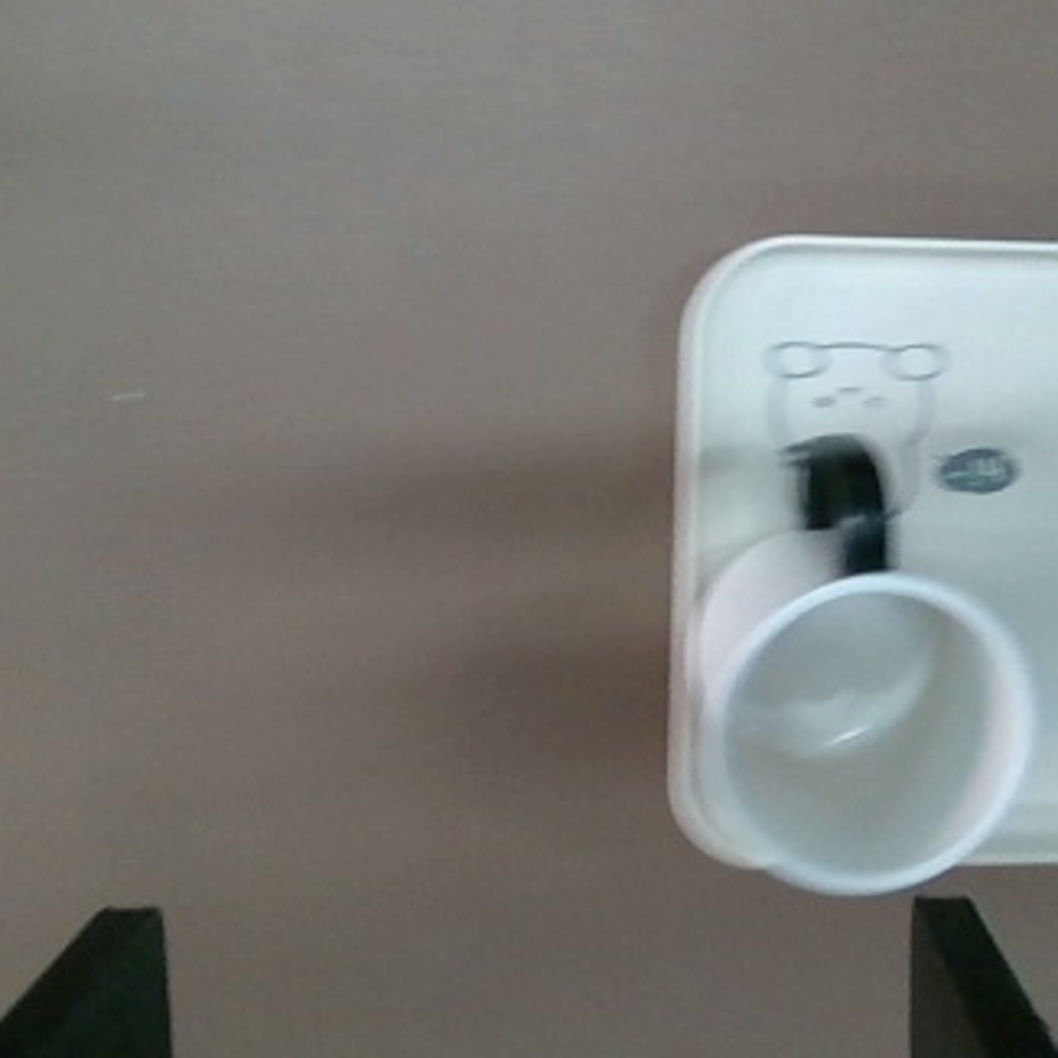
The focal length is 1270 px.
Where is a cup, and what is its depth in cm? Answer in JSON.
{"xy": [864, 698], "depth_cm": 45.0}
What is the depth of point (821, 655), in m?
0.445
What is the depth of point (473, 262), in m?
0.415
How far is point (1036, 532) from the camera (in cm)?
44.4
